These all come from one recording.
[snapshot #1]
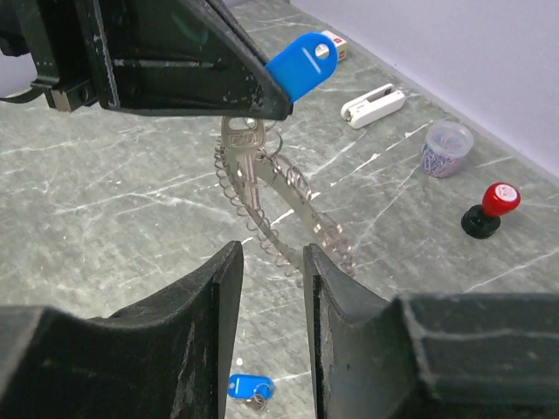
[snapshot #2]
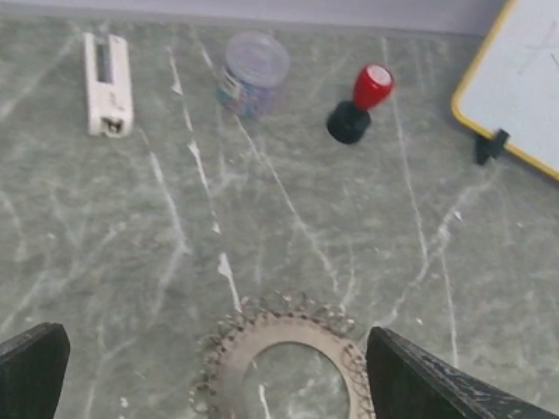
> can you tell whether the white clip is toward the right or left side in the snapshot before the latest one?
right
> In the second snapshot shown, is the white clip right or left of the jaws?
left
